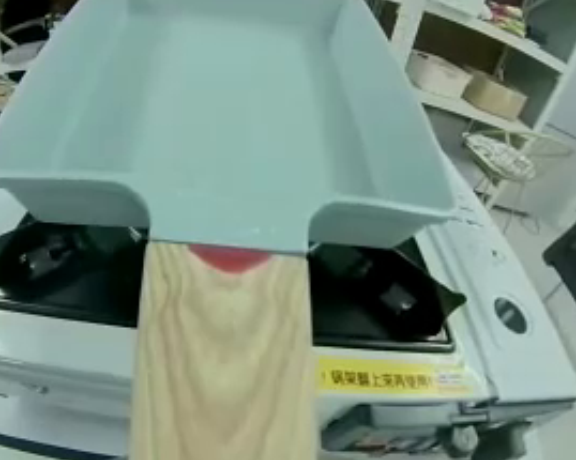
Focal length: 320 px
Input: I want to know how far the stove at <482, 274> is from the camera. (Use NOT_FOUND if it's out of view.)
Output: 180 mm
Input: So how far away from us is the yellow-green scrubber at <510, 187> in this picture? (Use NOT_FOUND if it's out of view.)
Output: NOT_FOUND
